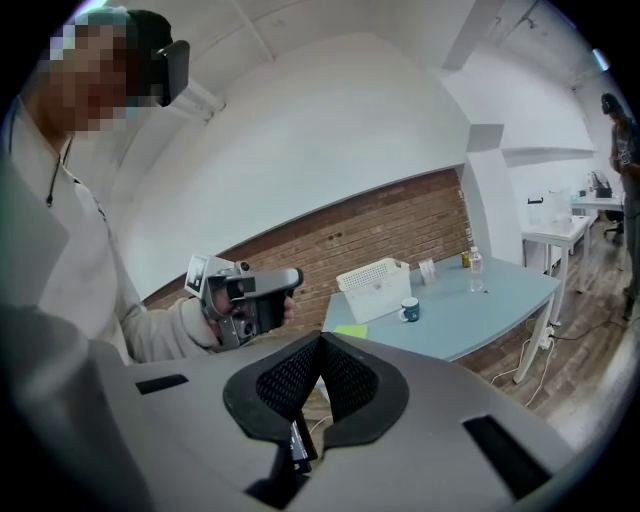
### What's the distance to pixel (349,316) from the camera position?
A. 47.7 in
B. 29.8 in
B. 29.8 in

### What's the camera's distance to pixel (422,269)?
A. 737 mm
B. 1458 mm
A. 737 mm

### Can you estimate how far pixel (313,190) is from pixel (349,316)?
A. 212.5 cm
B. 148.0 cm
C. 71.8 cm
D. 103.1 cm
C. 71.8 cm

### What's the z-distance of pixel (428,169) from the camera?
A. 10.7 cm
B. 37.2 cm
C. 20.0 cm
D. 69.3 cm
D. 69.3 cm

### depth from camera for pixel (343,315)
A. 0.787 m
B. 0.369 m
A. 0.787 m

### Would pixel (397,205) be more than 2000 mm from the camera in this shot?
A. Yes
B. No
B. No

